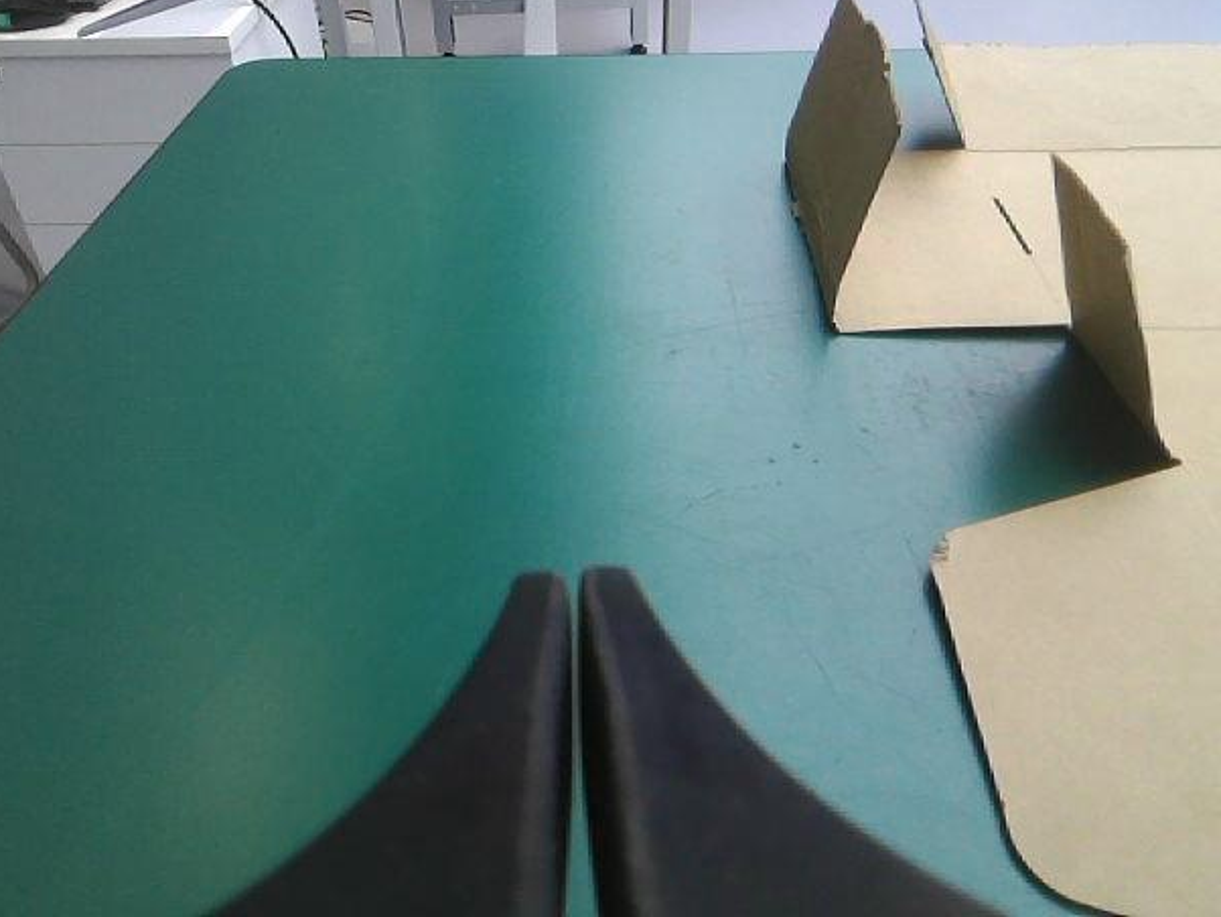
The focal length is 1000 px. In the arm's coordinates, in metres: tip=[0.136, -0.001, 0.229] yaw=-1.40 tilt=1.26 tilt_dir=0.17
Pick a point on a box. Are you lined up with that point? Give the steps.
Box: pixel (1090, 676)
Spot straight below the gripper: below the image
Error right in the image ≈ 0.160 m
Error up in the image ≈ 0.108 m
Image right, in the arm's axes = (cos(yaw), sin(yaw)) = (cos(-1.40), sin(-1.40)) = (0.170, -0.985)
Image up, in the arm's axes = (-sin(yaw), cos(yaw)) = (0.985, 0.170)
Move = error right × image right + error up × image up = 0.160 × (0.170, -0.985) + 0.108 × (0.985, 0.170) = (0.134, -0.139) m
New position = tip + move = (0.136, -0.001) + (0.134, -0.139) = (0.270, -0.140) m
Distance to move = √(0.134² + (-0.139)²) = 0.193 m
Lined up (within 0.02 m)? 0.193 ≥ 0.02, so no
